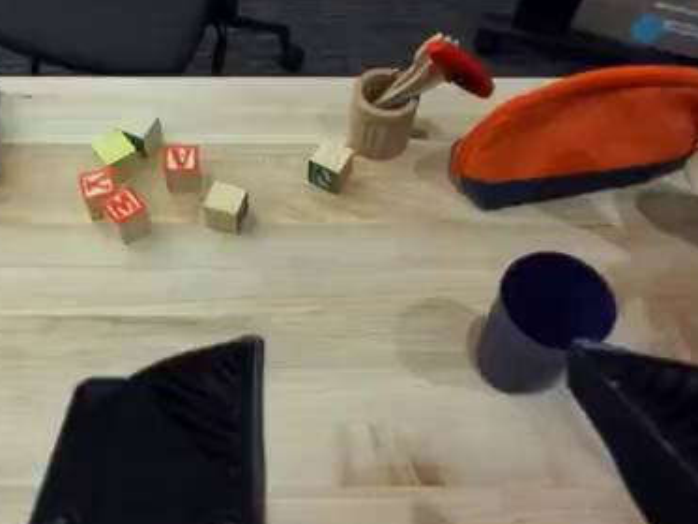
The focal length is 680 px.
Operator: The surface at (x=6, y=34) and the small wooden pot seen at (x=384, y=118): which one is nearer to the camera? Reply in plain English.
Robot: Of the small wooden pot seen at (x=384, y=118) and the surface at (x=6, y=34), the one nearer the lens is the small wooden pot seen at (x=384, y=118).
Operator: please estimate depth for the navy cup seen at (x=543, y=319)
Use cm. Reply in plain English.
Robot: The navy cup seen at (x=543, y=319) is at a depth of 53.0 centimetres.
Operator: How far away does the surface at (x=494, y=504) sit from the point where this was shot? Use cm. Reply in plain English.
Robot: From where the picture was taken, the surface at (x=494, y=504) is about 49.5 centimetres away.
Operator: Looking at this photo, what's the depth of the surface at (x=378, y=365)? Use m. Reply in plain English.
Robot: The distance between the lens and the surface at (x=378, y=365) is 0.542 metres.
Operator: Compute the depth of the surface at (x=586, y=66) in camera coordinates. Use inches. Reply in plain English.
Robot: The z-distance from the camera to the surface at (x=586, y=66) is 79.2 inches.
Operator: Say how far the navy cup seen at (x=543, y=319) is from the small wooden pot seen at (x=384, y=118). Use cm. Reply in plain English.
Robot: The real-world distance between the navy cup seen at (x=543, y=319) and the small wooden pot seen at (x=384, y=118) is approximately 21.7 centimetres.
